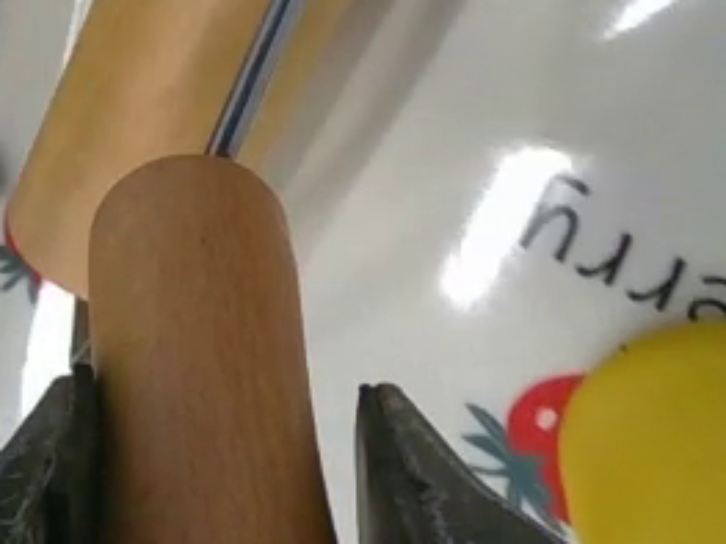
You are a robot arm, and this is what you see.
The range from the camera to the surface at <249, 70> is 18.8 cm.
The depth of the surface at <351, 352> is 24.3 cm.
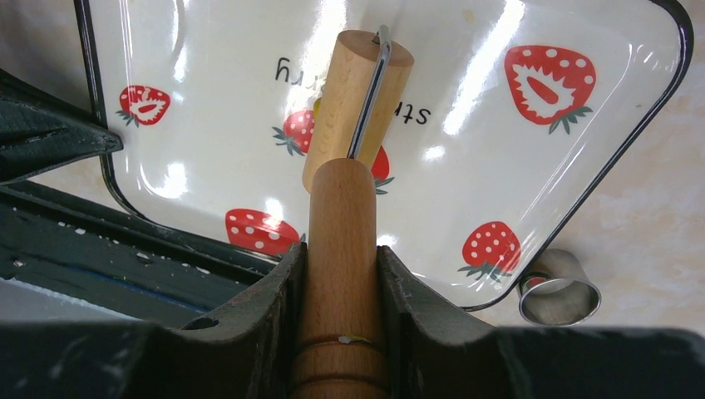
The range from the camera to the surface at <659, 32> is 20.2 cm.
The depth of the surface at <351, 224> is 13.3 cm.
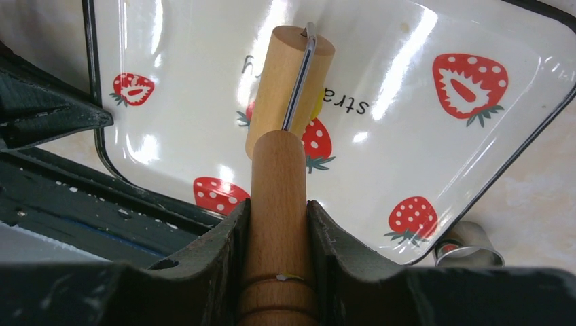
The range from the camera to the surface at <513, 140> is 24.0 cm.
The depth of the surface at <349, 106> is 24.3 cm.
